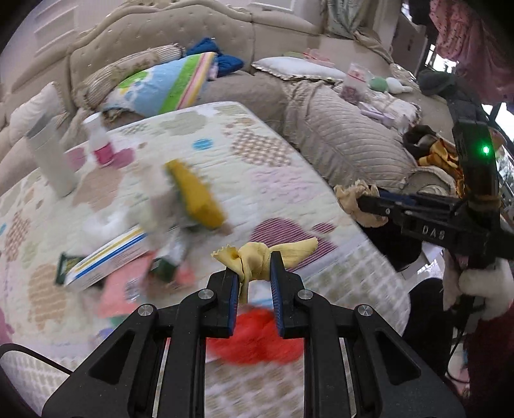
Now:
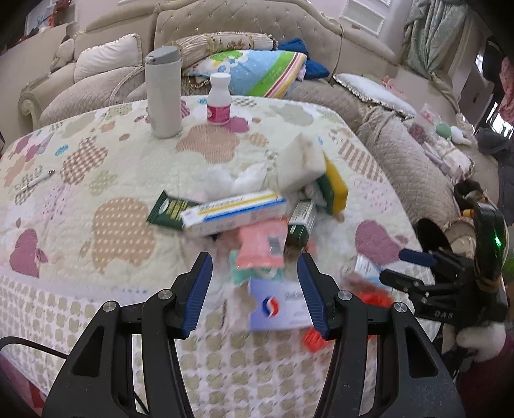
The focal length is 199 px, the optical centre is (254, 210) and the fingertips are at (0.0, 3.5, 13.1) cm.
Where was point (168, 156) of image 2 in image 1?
[67, 213]
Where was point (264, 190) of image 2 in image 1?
[132, 228]
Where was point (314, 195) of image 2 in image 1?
[180, 217]
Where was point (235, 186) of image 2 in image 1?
[105, 233]
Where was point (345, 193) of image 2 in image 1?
[205, 205]
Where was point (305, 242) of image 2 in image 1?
[173, 273]
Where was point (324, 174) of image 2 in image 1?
[180, 192]
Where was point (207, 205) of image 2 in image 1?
[83, 260]
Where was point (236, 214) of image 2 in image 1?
[98, 265]
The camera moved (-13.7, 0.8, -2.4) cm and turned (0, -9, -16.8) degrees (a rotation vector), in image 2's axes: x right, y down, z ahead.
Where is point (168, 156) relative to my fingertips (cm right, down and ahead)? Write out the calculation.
In image 1: (67, 213)
Lens distortion: too large to triangulate
Depth ≈ 31.0 cm
Right of the camera ≈ -14.9 cm
Down from the camera ≈ -9.3 cm
Offset = (right, down, depth) - fingertips = (-14.9, -9.3, 31.0) - (0.0, 3.5, 13.1) = (-14.9, -12.8, 17.9) cm
Between the fingers? no
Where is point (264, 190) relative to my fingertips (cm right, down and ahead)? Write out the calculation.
In image 1: (132, 228)
Lens distortion: too large to triangulate
Depth ≈ 26.8 cm
Right of the camera = (x - centre x) · depth / focal length = (264 - 254) · 26.8 / 199 = 1.3 cm
Down from the camera = (y - centre y) · depth / focal length = (190 - 210) · 26.8 / 199 = -2.7 cm
Offset = (right, down, depth) - fingertips = (1.3, -2.7, 26.8) - (0.0, 3.5, 13.1) = (1.3, -6.2, 13.7) cm
Between the fingers? no
